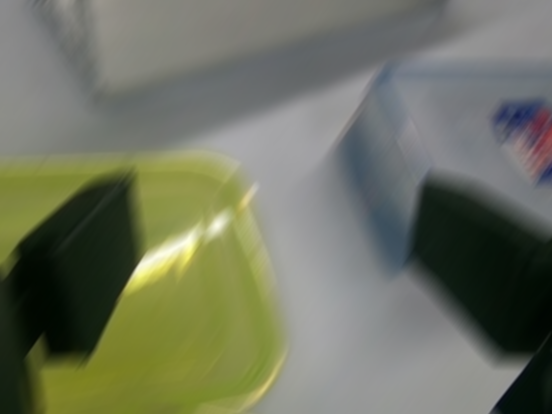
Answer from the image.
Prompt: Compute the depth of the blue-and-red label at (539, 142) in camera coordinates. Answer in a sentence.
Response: The depth is 23.2 cm.

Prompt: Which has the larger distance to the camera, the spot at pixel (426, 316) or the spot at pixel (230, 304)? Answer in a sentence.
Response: The spot at pixel (426, 316) is more distant.

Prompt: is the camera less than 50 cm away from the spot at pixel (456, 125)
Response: Yes.

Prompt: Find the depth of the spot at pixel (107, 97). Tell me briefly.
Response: Roughly 22.4 cm from the viewpoint.

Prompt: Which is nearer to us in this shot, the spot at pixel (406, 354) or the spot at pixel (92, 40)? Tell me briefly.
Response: The spot at pixel (92, 40), by the look of it.

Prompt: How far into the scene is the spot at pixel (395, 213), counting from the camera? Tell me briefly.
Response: Maybe 21.4 cm.

